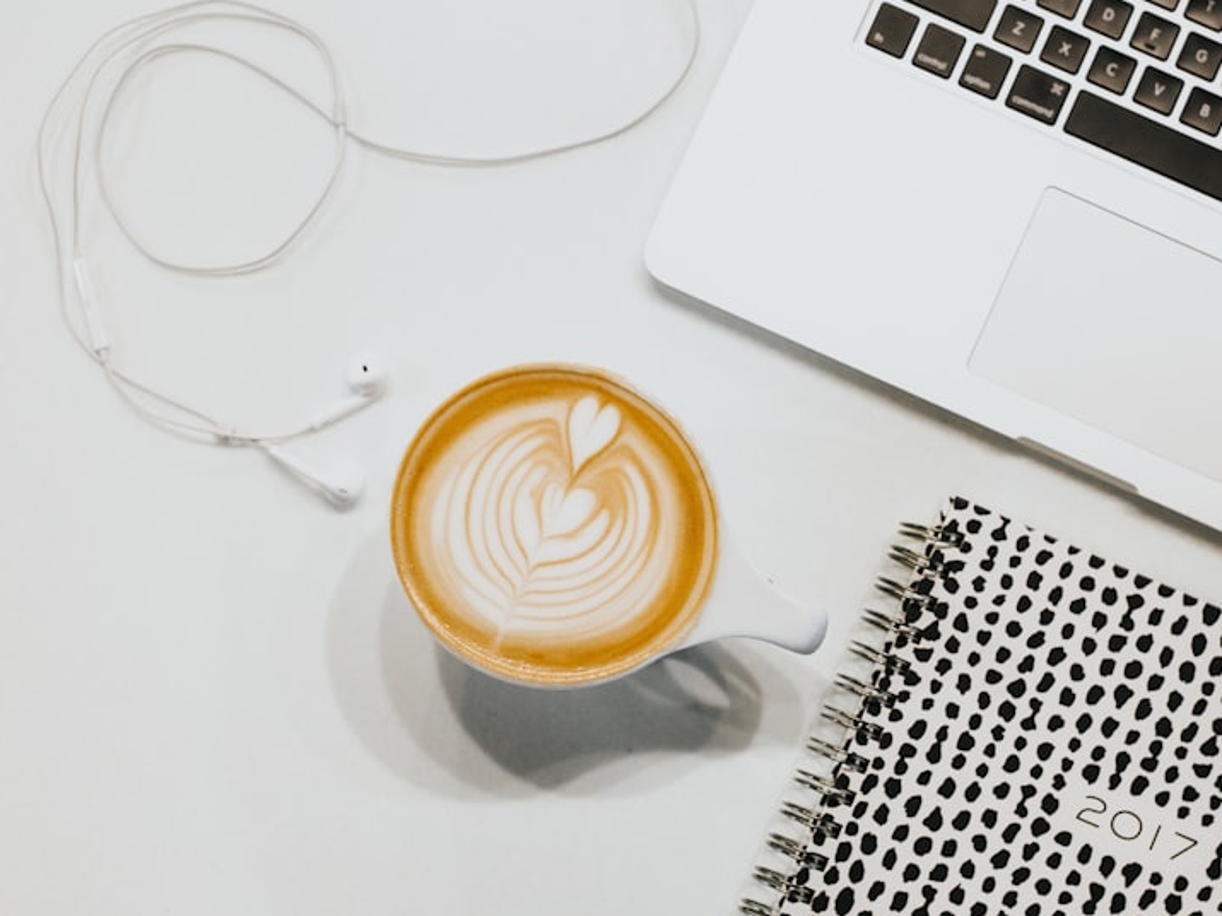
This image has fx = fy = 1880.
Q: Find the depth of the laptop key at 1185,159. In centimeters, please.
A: The depth is 68.5 cm.
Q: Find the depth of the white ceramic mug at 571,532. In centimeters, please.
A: The depth is 65.2 cm.
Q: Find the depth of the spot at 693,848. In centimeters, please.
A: The depth is 69.8 cm.
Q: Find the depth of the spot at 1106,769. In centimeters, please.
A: The depth is 68.7 cm.
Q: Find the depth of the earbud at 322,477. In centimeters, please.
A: The depth is 69.0 cm.
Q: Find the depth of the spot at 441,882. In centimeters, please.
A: The depth is 69.2 cm.
